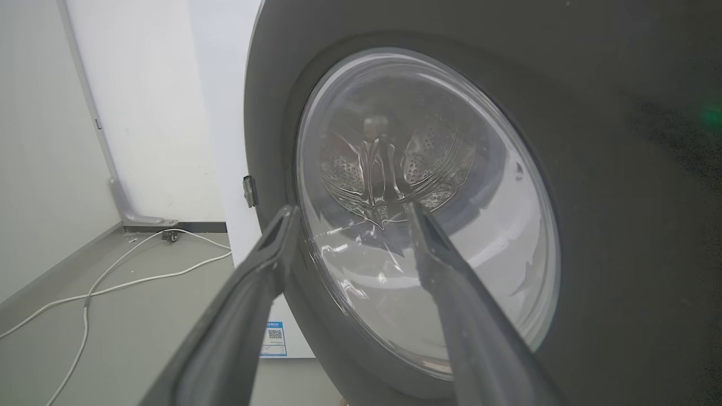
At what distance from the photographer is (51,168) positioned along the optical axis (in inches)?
32.10

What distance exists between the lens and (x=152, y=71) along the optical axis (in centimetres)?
90.4

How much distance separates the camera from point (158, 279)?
2.935ft

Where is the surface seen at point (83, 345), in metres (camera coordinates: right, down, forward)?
(-0.702, 0.380, 0.664)

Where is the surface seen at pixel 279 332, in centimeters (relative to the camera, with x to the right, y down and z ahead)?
(-16.7, 28.7, 58.1)

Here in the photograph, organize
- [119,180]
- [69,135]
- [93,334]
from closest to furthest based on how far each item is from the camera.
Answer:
[93,334], [69,135], [119,180]

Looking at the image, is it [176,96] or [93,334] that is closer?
[93,334]

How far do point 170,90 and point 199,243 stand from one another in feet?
1.883

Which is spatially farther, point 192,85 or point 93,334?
point 192,85

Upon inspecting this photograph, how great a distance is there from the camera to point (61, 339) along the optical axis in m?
0.675

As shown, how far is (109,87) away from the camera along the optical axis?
91.7 cm

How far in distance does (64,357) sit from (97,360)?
0.299 feet

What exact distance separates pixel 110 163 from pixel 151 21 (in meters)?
0.547

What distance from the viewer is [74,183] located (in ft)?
2.943

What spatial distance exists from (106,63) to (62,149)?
0.316 metres

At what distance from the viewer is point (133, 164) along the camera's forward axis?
3.383 feet

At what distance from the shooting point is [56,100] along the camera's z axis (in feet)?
2.685

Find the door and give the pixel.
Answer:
(431, 205)
